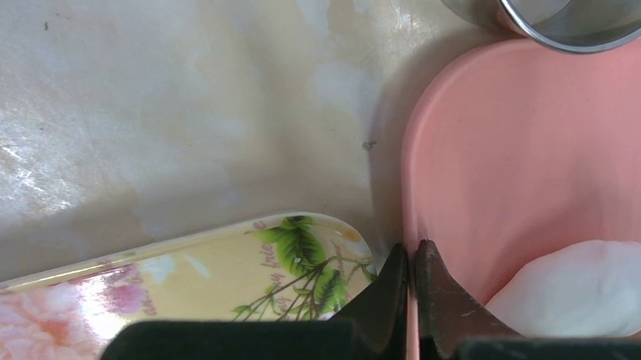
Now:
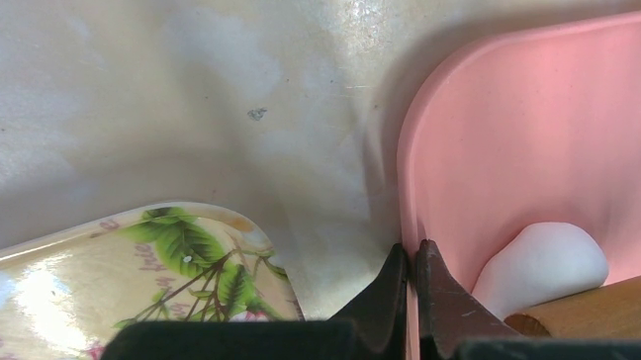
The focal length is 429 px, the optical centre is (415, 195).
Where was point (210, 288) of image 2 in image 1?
[309, 287]
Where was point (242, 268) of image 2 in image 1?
[338, 273]
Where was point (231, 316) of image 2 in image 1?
[321, 314]
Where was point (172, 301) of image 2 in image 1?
[279, 294]
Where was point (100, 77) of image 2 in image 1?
[262, 109]
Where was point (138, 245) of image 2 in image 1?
[264, 245]
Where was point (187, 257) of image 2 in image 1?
[297, 259]
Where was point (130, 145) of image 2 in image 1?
[272, 164]
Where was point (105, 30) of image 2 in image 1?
[273, 74]
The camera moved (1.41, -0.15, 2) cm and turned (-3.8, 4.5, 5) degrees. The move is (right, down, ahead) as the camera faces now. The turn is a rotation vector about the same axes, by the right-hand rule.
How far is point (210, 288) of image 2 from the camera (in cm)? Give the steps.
Same point in image 1: (309, 287)
Lens distortion: small
Without the rotation = (309, 287) rotated by (3.8, -4.5, -5) degrees = (281, 270)
Parallax in x = 281 - 210 = 71 px
Pixels from centre = 281 - 415 = -134 px
Depth = (focal length * move right - pixels from centre * move ahead) / parallax = (429 * 1.41 - (-134) * 2) / 71 = (604.89 - (-268)) / 71 = 872.89 / 71 = 12.3 cm
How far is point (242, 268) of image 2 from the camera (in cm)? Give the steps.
Same point in image 1: (338, 273)
Lens distortion: small
Without the rotation = (338, 273) rotated by (3.8, -4.5, -5) degrees = (310, 253)
Parallax in x = 310 - 242 = 68 px
Pixels from centre = 310 - 415 = -105 px
Depth = (focal length * move right - pixels from centre * move ahead) / parallax = (429 * 1.41 - (-105) * 2) / 68 = (604.89 - (-210)) / 68 = 814.89 / 68 = 12.0 cm
